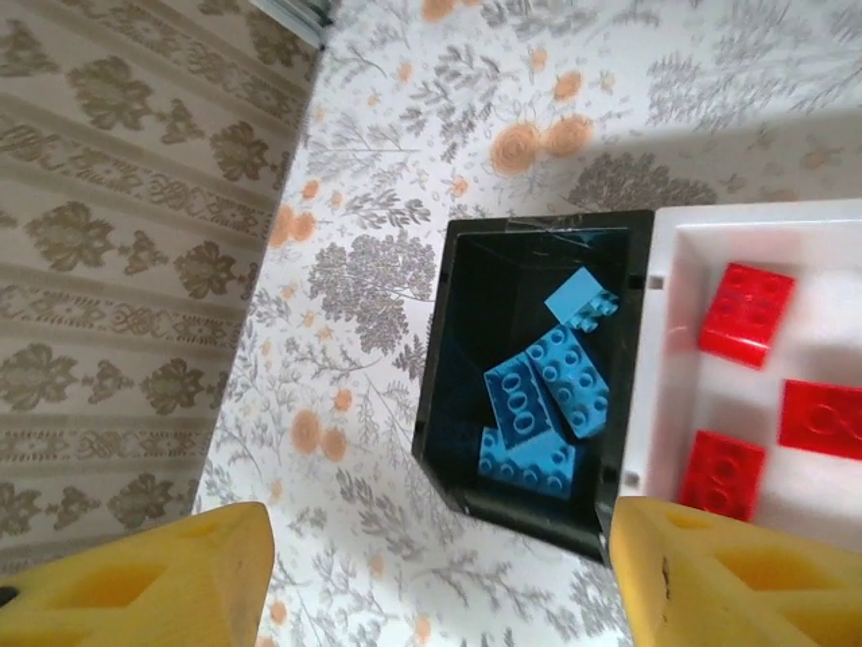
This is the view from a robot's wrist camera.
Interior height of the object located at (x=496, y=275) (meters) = 0.074
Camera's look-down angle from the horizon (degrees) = 51
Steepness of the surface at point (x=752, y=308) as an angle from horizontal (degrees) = 7
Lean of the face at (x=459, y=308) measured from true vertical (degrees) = 3
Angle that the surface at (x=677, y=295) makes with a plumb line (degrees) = 3
